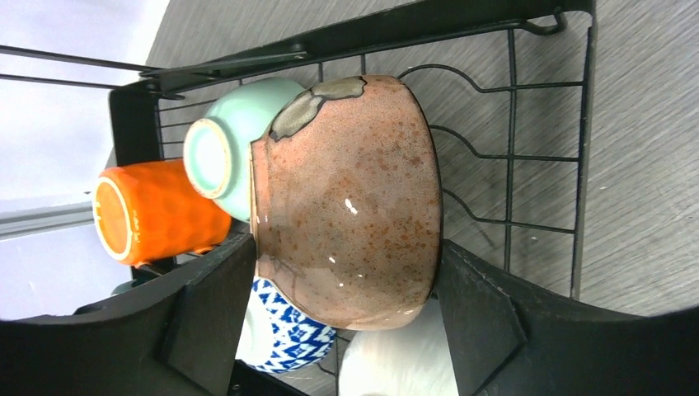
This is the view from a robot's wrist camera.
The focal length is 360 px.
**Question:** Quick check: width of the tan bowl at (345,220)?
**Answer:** 2.9 inches

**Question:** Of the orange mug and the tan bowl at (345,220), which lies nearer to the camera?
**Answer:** the tan bowl

